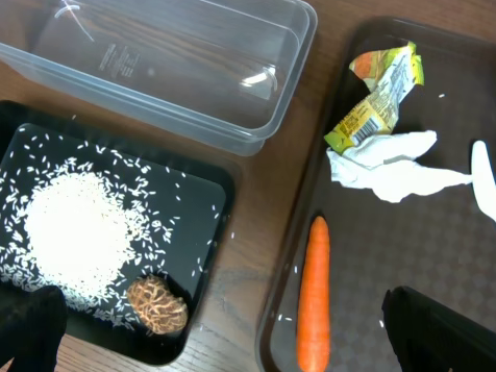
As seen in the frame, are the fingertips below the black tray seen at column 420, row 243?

yep

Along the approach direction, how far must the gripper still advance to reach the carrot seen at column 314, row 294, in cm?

17 centimetres

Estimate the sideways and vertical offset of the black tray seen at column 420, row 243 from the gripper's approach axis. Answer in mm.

194 millimetres right, 129 millimetres down

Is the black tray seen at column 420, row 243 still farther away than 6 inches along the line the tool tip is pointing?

yep

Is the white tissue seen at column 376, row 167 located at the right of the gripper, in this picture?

yep

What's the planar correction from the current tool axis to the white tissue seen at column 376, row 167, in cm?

14 centimetres right, 6 centimetres down

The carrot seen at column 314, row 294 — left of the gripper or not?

nope

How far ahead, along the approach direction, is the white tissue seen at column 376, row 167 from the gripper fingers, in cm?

23 centimetres

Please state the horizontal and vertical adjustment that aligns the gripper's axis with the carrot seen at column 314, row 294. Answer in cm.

8 centimetres right, 16 centimetres down

